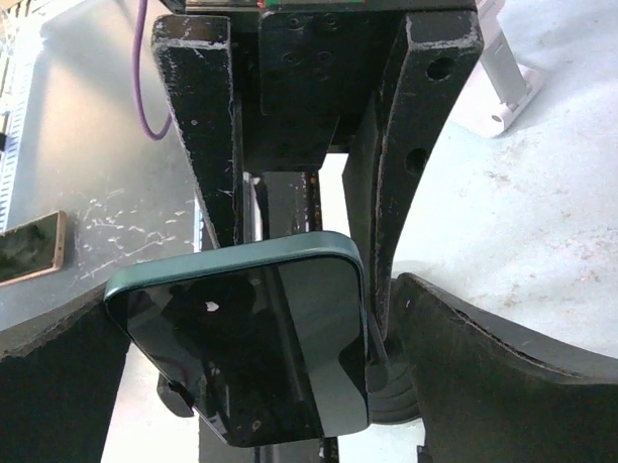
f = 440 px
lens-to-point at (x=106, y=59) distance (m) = 0.61
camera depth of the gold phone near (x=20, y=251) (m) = 0.54
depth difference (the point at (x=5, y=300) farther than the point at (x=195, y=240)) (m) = 0.09
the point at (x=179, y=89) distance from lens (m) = 0.12
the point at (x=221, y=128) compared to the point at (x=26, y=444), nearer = point at (x=26, y=444)
